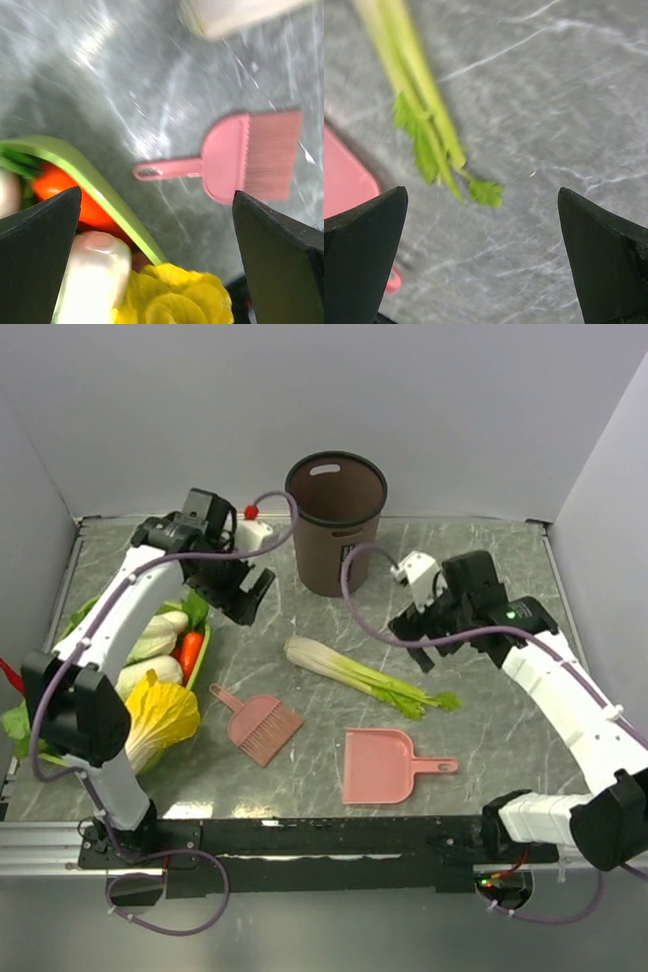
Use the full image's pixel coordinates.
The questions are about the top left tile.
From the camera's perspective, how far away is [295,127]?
303 millimetres

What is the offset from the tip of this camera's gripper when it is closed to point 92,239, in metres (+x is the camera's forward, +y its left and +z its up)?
(0.107, 0.065, -0.056)

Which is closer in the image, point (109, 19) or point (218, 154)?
point (109, 19)

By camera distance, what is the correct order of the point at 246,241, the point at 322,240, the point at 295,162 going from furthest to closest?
the point at 295,162 > the point at 246,241 > the point at 322,240

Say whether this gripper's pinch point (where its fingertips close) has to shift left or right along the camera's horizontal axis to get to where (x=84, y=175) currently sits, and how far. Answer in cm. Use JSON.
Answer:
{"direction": "left", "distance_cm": 6.3}

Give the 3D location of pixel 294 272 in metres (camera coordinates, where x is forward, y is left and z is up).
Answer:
(0.073, -0.037, -0.031)

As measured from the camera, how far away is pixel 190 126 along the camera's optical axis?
0.293 meters

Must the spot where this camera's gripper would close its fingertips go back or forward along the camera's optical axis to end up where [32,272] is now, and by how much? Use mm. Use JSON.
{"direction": "back", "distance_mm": 54}

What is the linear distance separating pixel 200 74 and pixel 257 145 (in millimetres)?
110

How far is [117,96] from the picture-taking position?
273mm

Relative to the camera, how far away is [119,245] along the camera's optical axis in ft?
0.866

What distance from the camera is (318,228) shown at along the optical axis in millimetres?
385

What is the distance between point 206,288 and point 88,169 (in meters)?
0.168

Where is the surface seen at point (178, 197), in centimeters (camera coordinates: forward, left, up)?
(33.8, -2.0, -4.5)

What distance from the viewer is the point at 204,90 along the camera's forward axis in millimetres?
276

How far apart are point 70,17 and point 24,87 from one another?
81 mm

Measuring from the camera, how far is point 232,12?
0.207 m

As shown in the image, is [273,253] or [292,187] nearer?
[273,253]

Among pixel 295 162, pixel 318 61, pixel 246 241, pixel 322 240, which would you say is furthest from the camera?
pixel 295 162

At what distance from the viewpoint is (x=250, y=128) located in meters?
0.300

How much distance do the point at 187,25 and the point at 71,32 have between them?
10.7 centimetres

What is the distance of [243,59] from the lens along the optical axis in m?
0.264

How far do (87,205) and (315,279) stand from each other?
0.706 ft

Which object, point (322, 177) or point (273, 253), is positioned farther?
point (322, 177)

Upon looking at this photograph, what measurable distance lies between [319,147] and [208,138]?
0.467 ft

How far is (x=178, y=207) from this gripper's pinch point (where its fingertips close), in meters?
0.203

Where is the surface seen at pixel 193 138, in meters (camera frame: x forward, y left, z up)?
(0.301, -0.036, 0.027)
